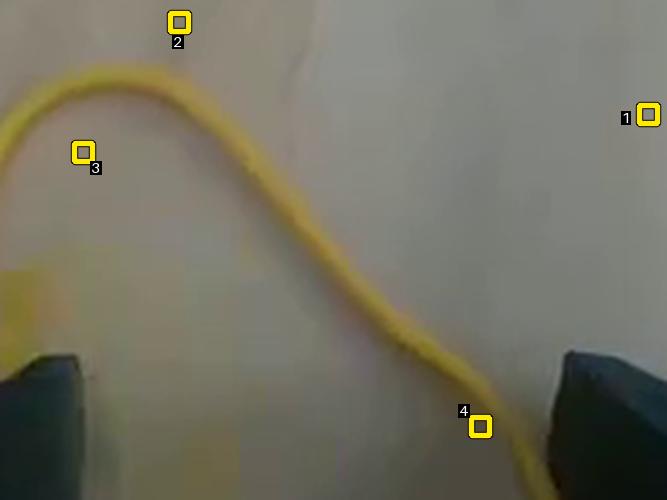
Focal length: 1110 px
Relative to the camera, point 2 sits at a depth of 10.9 centimetres.
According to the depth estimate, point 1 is 11.0 centimetres from the camera.
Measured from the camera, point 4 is 10.5 centimetres away.
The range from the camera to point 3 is 10.7 centimetres.
